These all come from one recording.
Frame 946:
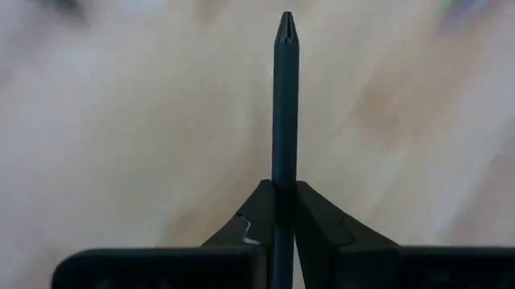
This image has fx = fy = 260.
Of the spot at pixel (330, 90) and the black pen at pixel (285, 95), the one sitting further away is the spot at pixel (330, 90).
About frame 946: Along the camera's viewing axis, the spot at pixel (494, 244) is 16.5cm out.
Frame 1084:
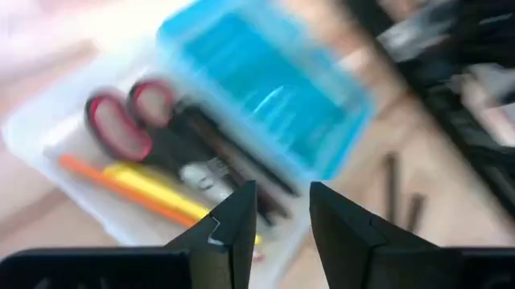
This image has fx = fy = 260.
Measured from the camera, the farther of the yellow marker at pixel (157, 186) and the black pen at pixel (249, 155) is the black pen.
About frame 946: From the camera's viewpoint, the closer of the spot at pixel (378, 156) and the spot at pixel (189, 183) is the spot at pixel (189, 183).
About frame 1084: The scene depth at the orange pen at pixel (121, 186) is 20.2cm.
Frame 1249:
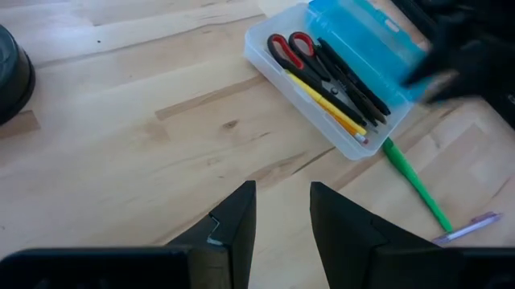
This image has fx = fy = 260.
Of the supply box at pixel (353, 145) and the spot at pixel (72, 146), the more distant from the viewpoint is the supply box at pixel (353, 145).
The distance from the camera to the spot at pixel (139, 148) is 25.2cm.
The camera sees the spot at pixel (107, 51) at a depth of 28.8cm.
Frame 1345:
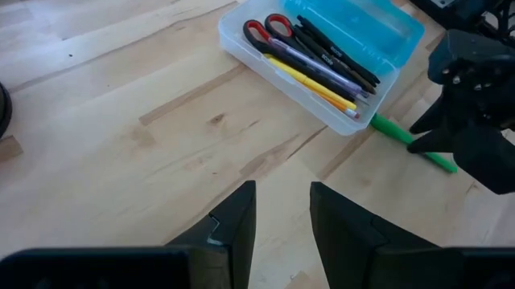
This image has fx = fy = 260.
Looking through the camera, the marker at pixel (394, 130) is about 34.2cm away.
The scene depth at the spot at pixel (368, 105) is 34.7cm.
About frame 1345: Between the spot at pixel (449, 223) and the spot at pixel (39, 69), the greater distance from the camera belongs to the spot at pixel (449, 223).
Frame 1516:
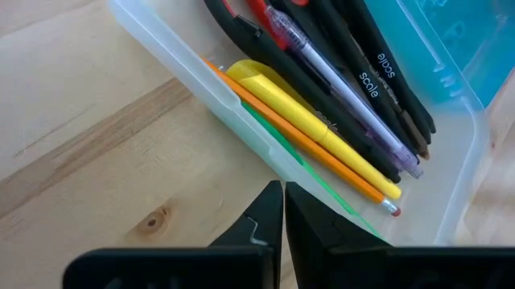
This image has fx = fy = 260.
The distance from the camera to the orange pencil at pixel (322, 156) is 15.8cm.
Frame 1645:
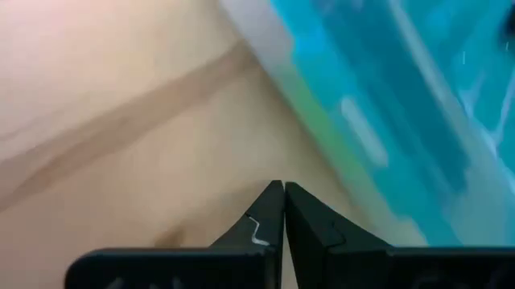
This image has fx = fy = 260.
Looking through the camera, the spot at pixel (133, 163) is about 9.5cm away.
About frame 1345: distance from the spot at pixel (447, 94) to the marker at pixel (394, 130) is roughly 9.2cm
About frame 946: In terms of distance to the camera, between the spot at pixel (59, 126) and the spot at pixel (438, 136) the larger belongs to the spot at pixel (438, 136).
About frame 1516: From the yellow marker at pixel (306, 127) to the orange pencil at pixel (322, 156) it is 2.1cm.
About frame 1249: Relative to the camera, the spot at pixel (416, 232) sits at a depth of 32.1cm.
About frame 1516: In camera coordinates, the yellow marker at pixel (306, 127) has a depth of 15.2cm.
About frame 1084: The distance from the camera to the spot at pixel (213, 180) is 22.9cm.
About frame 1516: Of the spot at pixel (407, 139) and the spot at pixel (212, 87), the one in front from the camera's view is the spot at pixel (212, 87).
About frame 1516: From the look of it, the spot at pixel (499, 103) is 29.0cm from the camera.
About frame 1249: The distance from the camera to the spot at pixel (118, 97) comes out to 26.9cm.
